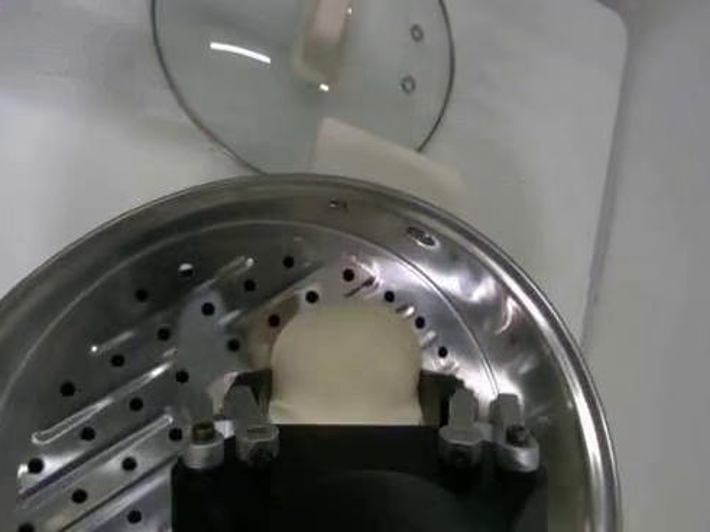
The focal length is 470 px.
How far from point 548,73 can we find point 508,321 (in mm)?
389

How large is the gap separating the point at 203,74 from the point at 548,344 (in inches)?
13.35

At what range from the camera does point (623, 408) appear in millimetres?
452

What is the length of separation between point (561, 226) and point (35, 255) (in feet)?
1.606

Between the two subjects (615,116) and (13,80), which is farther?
(615,116)

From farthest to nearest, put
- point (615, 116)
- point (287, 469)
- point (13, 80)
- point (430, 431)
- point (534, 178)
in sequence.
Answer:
point (615, 116), point (534, 178), point (13, 80), point (430, 431), point (287, 469)

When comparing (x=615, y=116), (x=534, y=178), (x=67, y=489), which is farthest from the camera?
(x=615, y=116)

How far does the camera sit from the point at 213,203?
0.612 ft

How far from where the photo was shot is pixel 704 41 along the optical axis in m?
0.495

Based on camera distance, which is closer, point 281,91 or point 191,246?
point 191,246

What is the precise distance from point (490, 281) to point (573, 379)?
59 millimetres

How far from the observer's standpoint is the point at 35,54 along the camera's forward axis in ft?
1.150

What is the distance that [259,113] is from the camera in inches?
15.98

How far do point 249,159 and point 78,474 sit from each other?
27.0 centimetres

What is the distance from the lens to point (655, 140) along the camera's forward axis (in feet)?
1.676

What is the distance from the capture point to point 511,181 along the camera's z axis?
493 mm

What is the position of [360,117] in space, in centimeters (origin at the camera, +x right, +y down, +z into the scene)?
(0.4, -13.5, 43.4)

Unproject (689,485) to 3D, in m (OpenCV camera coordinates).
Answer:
(0.260, 0.171, 0.386)

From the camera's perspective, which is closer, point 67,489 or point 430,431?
point 430,431

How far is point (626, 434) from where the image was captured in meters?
0.442

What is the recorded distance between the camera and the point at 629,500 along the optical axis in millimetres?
423

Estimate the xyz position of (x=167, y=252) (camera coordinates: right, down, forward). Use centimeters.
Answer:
(-9.3, -0.7, 22.6)

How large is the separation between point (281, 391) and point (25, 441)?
116mm
